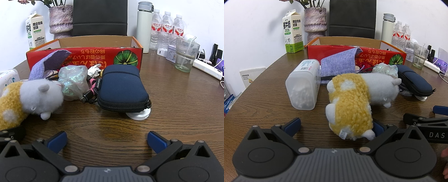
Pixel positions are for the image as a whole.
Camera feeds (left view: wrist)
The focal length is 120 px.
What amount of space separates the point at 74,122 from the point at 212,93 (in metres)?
0.360

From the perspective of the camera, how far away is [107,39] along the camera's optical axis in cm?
47.5

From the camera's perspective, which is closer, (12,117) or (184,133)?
(12,117)

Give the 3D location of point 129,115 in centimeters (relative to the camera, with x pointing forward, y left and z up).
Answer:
(18.4, -2.7, -3.7)

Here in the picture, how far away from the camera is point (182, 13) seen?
489mm

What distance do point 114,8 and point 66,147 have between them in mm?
541

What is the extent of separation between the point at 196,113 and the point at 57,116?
251mm

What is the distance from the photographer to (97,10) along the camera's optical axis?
46.7 cm

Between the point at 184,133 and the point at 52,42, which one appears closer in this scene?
the point at 184,133

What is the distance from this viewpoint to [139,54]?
0.924 ft

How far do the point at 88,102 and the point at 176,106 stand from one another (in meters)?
0.165

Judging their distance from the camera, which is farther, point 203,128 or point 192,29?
point 192,29

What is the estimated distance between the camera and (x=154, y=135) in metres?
0.116

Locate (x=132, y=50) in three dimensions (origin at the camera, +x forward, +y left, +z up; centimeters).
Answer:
(27.6, -4.8, 9.6)

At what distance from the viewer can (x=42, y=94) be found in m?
0.143

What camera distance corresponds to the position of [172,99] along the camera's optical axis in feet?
0.759

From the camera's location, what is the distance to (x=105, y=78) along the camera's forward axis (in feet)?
0.623
